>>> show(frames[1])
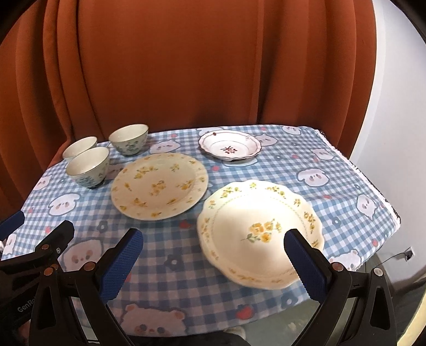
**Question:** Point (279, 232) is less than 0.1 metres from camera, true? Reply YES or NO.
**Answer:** NO

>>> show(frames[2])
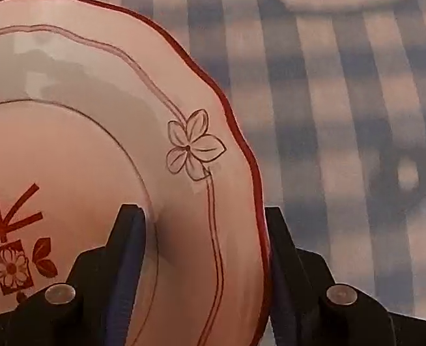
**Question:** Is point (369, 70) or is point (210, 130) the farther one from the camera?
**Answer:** Point (369, 70)

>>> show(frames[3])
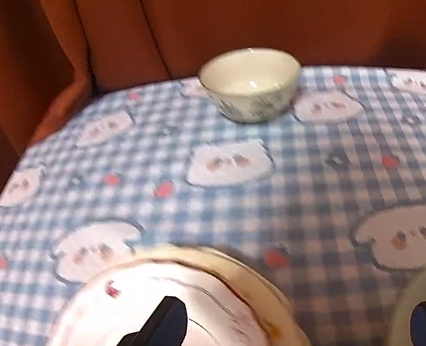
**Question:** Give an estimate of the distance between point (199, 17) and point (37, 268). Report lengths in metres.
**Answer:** About 0.399 metres

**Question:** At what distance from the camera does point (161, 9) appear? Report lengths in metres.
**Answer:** About 0.440 metres

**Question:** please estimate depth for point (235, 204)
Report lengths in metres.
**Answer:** About 0.329 metres

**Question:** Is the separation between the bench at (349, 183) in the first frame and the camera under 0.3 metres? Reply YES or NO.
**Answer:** NO

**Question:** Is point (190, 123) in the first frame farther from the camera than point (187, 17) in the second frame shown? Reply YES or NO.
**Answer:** YES

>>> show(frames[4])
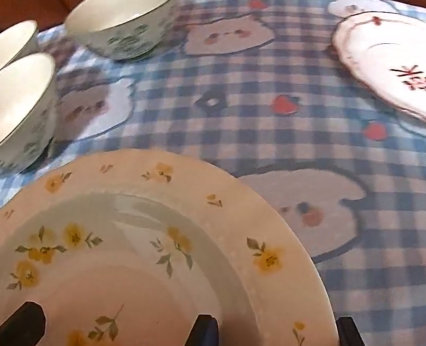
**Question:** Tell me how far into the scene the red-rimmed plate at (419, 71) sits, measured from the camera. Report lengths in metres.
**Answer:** About 0.276 metres

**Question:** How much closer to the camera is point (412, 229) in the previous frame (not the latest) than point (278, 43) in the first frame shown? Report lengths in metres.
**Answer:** 0.180 metres

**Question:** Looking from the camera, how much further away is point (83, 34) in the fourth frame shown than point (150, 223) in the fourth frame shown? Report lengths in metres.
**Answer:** About 0.130 metres

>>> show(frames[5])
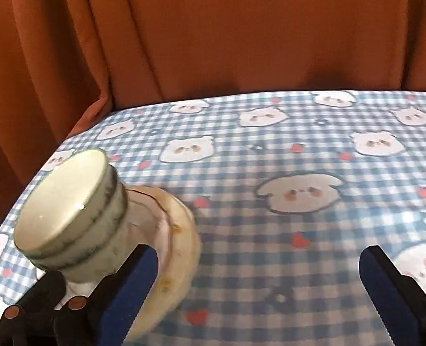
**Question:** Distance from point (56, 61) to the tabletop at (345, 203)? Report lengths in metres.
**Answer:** About 0.736 metres

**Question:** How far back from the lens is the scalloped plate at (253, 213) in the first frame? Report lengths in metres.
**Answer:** About 0.299 metres

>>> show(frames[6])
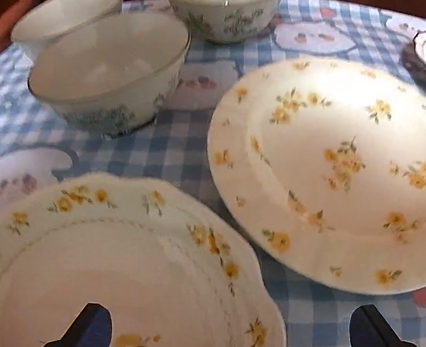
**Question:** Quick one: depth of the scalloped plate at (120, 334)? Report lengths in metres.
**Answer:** About 0.168 metres

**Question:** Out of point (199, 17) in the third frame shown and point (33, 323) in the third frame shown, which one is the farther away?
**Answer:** Point (199, 17) in the third frame shown

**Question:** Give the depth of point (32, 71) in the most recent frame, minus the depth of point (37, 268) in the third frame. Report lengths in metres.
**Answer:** -0.103 metres

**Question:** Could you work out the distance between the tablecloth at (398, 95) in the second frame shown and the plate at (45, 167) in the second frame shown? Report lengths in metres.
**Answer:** About 0.132 metres

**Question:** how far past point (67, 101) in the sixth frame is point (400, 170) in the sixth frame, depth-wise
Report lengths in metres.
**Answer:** About 0.035 metres

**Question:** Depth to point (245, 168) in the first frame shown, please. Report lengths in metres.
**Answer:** About 0.426 metres

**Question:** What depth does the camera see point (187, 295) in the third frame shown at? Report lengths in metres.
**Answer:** About 0.222 metres

